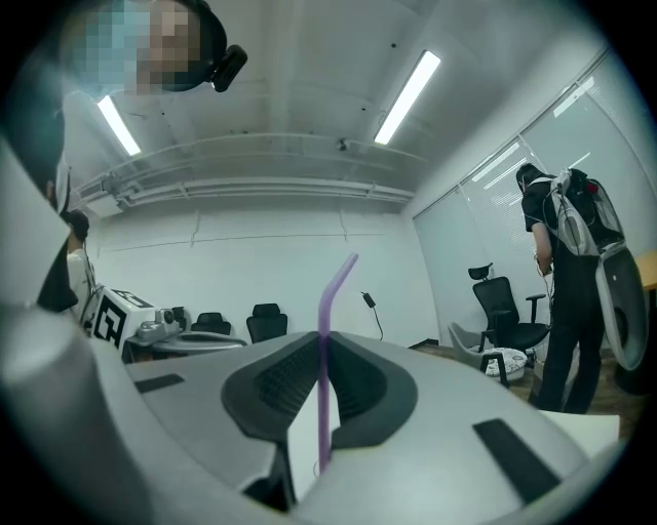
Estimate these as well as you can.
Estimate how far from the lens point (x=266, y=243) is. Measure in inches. Roughly 88.7 inches from the viewpoint.
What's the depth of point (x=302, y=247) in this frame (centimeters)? Point (x=302, y=247) sits about 237.5 centimeters away.
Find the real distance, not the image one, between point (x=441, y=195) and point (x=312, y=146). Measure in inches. About 91.2 inches.
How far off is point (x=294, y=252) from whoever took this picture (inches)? Depth: 91.2 inches.
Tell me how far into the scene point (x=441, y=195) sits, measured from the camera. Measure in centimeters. Around 208.0 centimeters.
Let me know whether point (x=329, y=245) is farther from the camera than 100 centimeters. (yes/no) yes
